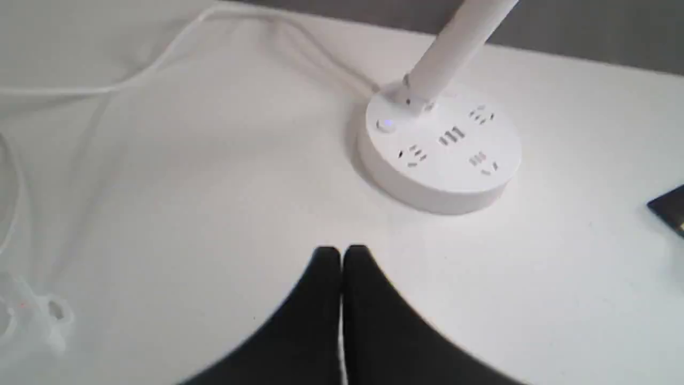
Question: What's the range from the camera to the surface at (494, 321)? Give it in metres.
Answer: 0.354 m.

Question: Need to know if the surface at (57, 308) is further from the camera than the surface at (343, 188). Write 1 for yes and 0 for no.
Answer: 0

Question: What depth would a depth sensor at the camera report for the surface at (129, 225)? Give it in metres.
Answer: 0.359 m.

